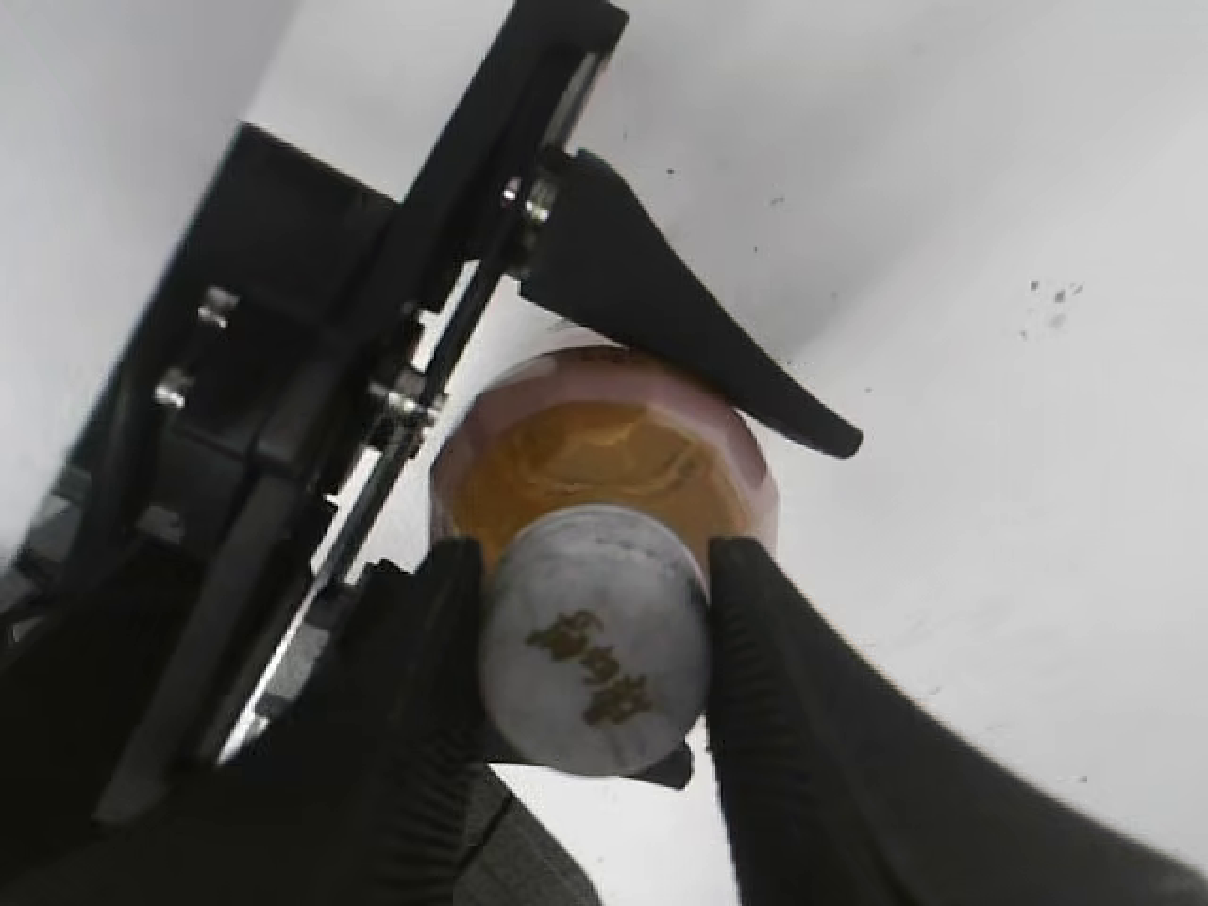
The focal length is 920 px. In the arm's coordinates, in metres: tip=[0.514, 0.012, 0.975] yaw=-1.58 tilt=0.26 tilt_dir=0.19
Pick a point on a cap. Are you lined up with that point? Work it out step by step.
Cap: pixel (595, 654)
Spot straight below the gripper: (599, 612)
Offset right in the image ≈ 0.000 m
Offset up in the image ≈ 0.001 m
Image right, in the arm's axes = (cos(yaw), sin(yaw)) = (cos(-1.58), sin(-1.58)) = (-0.009, -1.000)
Image up, in the arm's axes = (-sin(yaw), cos(yaw)) = (1.000, -0.009)
Move = offset right × image right + offset up × image up = 0.000 × (-0.009, -1.000) + 0.001 × (1.000, -0.009) = (0.001, 0.000) m
Goal = tip + move = (0.514, 0.012) + (0.001, 0.000) = (0.515, 0.012) m
Distance to move = √(0.001² + 0.000²) = 0.001 m
Lined up (within 0.02 m)? 0.001 < 0.02, so yes
